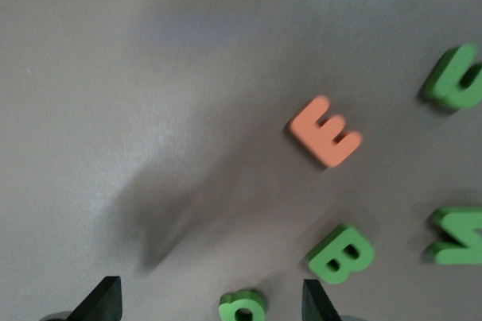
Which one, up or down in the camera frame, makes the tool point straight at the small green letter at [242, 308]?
down
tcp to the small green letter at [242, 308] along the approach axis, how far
14 mm
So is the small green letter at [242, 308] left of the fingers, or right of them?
right
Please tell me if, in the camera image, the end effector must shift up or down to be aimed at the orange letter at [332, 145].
up
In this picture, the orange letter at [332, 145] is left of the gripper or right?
right
